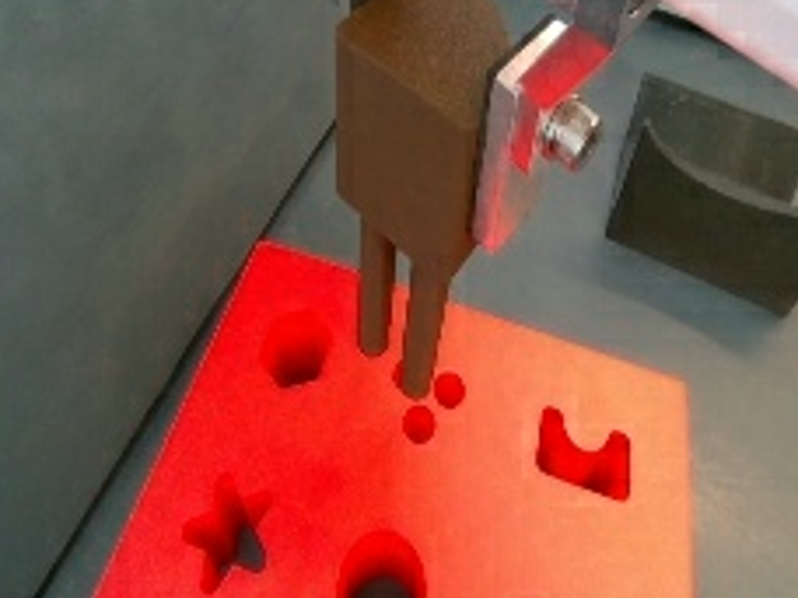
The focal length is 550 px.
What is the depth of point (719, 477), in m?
0.299
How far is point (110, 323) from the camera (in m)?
0.292
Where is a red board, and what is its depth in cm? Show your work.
Location: (537, 515)
Opposite edges: (152, 473), (687, 473)
Apparent span = 687 - 152 = 535 px
Real span ≈ 24.0 cm
Distance = focal length × real span / apparent span = 550 × 24.0 / 535 = 24.7 cm
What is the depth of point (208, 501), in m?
0.235
